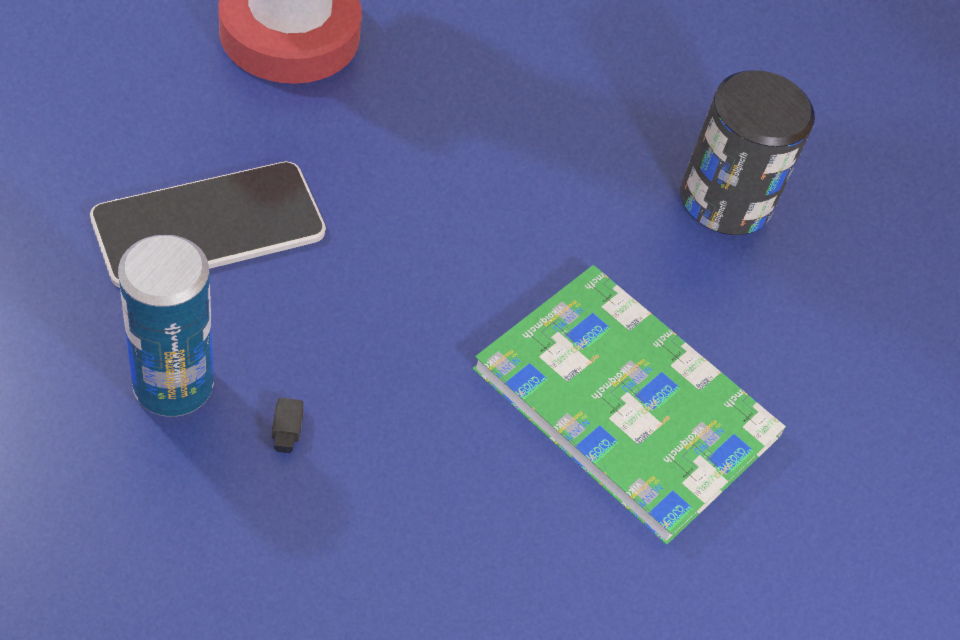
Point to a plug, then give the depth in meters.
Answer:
(287, 424), 0.941 meters

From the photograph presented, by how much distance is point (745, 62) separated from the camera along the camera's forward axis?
1215 millimetres

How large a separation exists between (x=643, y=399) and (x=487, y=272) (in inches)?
6.06

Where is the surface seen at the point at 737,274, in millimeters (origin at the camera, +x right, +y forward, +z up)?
(194, 1081, 34)

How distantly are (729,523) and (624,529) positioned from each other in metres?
0.072

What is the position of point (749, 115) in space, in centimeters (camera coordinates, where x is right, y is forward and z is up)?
(19.2, 102.4, 14.6)

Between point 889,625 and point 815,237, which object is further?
point 815,237

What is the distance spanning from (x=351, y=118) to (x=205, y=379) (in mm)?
283

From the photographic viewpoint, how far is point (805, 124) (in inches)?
40.38

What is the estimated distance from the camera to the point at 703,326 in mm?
1049

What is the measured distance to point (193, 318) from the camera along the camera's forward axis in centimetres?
86.6

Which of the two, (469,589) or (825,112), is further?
(825,112)

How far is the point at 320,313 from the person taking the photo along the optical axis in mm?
1012

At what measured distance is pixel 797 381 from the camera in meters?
1.031

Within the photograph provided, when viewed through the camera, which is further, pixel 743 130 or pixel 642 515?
pixel 743 130

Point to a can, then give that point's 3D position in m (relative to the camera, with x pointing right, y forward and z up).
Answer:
(168, 323), at (-0.186, 0.857, -0.002)

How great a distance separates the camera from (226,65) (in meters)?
1.136

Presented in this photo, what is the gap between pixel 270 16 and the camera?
1.106m

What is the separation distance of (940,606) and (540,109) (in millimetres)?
486
